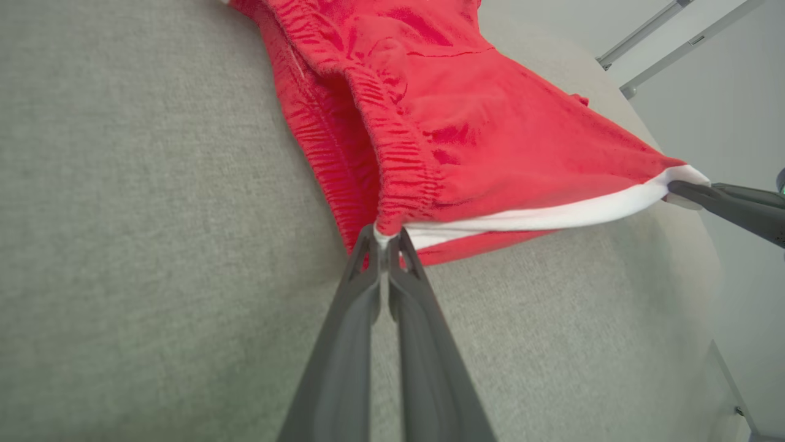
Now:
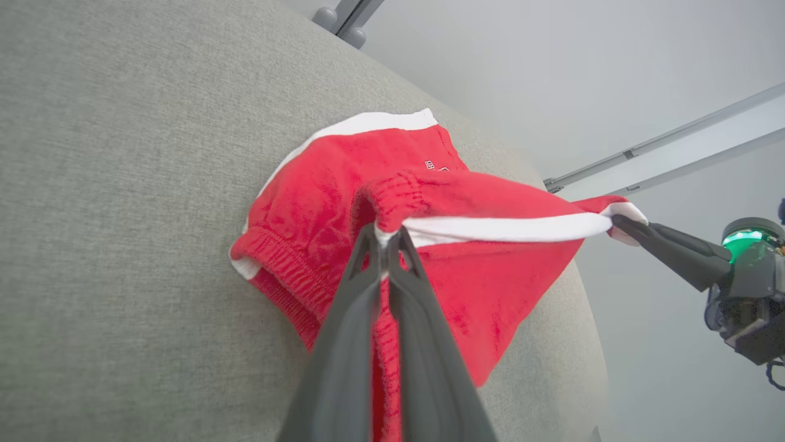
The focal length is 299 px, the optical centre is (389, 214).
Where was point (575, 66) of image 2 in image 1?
out of view
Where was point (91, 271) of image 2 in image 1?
[118, 357]
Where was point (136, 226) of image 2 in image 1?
[153, 277]
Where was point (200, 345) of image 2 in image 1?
[290, 398]
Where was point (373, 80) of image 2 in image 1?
out of view
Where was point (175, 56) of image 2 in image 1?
[119, 33]
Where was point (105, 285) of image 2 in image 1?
[144, 368]
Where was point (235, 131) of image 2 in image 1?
[232, 107]
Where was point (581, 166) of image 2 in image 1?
[626, 33]
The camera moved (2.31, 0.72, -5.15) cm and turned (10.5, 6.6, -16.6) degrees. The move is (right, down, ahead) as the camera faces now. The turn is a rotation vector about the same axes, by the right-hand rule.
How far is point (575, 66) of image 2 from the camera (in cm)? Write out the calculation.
Match in image 1: out of view, so can't triangulate
Estimated depth ≈ 71.3 cm
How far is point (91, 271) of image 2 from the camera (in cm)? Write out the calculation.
Match in image 1: (118, 357)
Lens distortion: too large to triangulate
Estimated depth ≈ 12.2 cm
